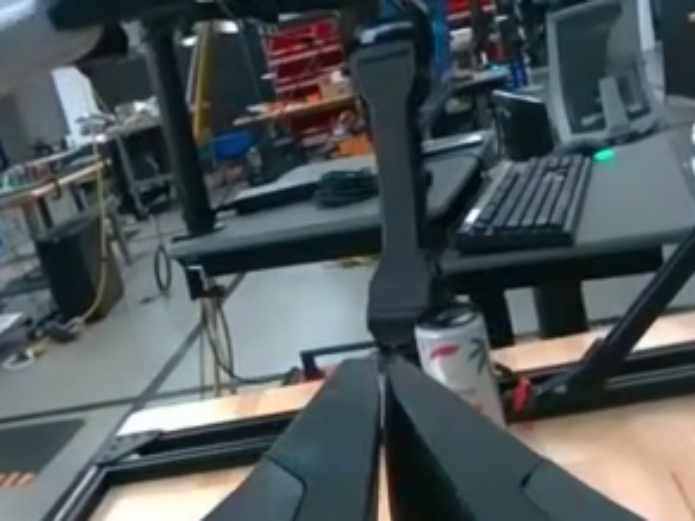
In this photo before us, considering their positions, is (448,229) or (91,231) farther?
(91,231)

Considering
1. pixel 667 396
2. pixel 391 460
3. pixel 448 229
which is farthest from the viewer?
pixel 448 229

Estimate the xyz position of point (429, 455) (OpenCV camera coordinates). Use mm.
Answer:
(8, 20, 78)

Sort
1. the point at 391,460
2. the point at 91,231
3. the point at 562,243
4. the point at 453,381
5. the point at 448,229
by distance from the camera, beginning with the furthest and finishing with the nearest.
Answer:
the point at 91,231 → the point at 448,229 → the point at 562,243 → the point at 453,381 → the point at 391,460

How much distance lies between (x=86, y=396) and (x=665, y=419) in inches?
118.51

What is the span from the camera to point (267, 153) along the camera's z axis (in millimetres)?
5721

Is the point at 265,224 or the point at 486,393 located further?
the point at 265,224

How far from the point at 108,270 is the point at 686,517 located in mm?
4346

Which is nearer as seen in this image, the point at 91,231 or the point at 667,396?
the point at 667,396

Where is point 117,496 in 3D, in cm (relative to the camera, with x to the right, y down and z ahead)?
(-24.0, 24.5, 79.1)

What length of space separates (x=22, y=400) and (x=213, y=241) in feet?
8.638

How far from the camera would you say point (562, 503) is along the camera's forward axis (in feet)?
0.217

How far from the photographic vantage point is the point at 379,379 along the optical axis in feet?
0.324

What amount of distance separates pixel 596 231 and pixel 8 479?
7.988 ft

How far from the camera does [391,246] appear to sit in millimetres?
746

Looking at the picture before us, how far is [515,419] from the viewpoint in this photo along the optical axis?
2.486 ft

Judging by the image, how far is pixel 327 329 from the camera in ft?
10.908

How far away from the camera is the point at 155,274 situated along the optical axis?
192.88 inches

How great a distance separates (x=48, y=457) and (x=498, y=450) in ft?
10.055

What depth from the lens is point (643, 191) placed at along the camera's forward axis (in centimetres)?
120.7

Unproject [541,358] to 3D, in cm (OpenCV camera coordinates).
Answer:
(21.5, 10.9, 87.4)

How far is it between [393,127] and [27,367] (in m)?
3.579

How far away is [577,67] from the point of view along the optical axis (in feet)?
11.658
